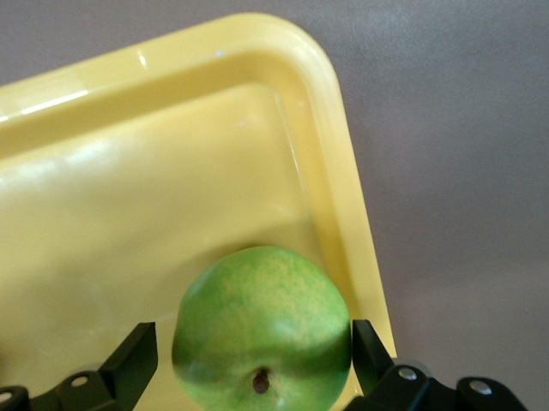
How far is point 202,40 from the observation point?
12.9cm

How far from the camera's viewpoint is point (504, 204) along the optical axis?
189 millimetres

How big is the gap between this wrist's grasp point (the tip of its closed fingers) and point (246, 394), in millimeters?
39

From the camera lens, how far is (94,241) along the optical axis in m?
0.179

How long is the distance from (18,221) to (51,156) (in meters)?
0.041

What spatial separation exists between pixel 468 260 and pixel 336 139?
0.403ft

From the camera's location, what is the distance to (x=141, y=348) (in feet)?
0.436

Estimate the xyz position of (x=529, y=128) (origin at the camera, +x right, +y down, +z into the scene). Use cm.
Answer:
(13.6, -4.3, 17.7)

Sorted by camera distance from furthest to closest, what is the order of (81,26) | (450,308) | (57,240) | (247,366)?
(450,308) → (57,240) → (81,26) → (247,366)

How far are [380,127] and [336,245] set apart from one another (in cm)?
6.6

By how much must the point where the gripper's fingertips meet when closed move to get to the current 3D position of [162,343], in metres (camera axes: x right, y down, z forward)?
(-0.058, 0.024, 0.037)

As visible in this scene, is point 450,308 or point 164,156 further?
point 450,308

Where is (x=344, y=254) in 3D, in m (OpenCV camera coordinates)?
(0.033, 0.023, 0.161)

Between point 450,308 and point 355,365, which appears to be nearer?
point 355,365

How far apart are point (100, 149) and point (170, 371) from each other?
0.140 m

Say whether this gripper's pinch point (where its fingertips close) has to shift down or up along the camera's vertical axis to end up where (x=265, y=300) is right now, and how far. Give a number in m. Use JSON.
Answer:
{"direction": "up", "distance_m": 0.024}

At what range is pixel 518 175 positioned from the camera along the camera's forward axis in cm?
18.4

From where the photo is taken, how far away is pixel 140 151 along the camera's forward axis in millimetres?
166

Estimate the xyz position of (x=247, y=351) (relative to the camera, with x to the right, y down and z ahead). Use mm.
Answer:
(-11, 54, 122)

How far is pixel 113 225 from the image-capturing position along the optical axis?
17.7 cm

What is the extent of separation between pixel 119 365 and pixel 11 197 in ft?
0.376

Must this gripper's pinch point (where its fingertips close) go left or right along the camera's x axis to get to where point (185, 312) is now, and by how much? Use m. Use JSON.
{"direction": "left", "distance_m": 0.026}

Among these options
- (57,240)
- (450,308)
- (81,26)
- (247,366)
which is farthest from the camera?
(450,308)

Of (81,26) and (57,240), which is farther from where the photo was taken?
(57,240)

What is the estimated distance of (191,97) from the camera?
0.513ft

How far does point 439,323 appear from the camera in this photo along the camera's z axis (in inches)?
8.32

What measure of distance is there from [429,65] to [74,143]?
18.1cm
